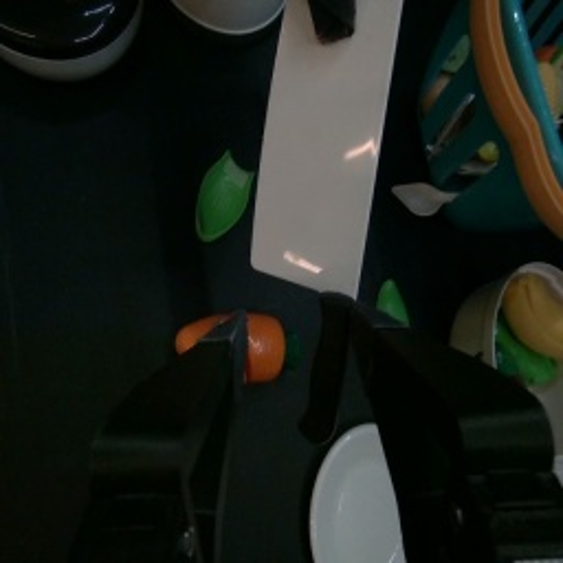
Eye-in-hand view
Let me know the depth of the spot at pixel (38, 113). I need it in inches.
approx. 9.4 in

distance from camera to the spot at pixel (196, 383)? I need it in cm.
approx. 8.9 cm

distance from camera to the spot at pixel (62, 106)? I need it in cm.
approx. 24.4 cm

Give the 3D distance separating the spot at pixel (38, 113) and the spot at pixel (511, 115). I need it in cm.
approx. 30.5 cm

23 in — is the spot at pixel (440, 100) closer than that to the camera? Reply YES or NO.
YES

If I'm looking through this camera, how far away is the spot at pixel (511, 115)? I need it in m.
approx. 0.196 m

